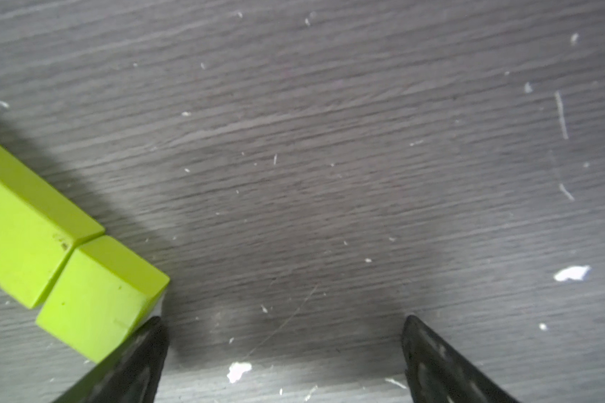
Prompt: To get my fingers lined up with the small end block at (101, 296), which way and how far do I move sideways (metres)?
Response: That's 0.062 metres left.

